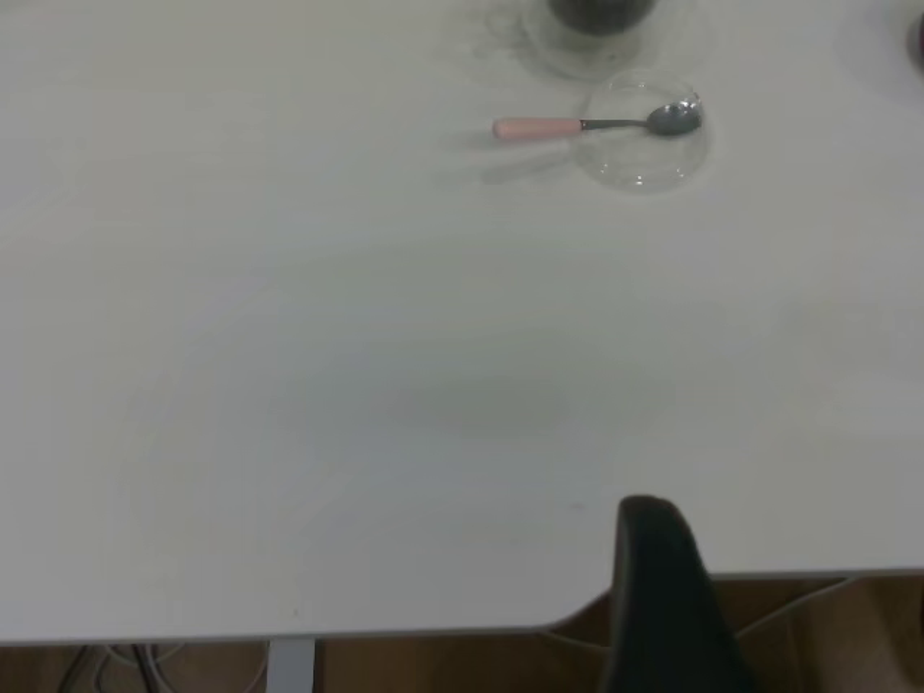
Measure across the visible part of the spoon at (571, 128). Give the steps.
Real span ≈ 13.1 cm
Edges: (496, 137), (700, 115)
Apparent span = √((700 - 496)² + (137 - 115)²) = 205 px
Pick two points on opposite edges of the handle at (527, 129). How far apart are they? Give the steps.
Real span ≈ 5.6 cm
Edges: (493, 129), (581, 129)
Apparent span = 581 - 493 = 88 px
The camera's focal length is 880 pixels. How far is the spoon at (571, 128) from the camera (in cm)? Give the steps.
Depth = focal length · real span / apparent span = 880 · 13.1 / 205 = 56.2 cm
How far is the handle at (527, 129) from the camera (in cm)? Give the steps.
Depth = focal length · real span / apparent span = 880 · 5.6 / 88 = 56.0 cm
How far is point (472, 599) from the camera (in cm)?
44.0
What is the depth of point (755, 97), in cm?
57.5
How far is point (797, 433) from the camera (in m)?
0.477
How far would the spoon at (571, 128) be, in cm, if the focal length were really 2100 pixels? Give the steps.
Depth = focal length · real span / apparent span = 2100 · 13.1 / 205 = 134.2 cm
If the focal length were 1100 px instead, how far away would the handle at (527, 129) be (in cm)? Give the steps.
Depth = focal length · real span / apparent span = 1100 · 5.6 / 88 = 70.0 cm
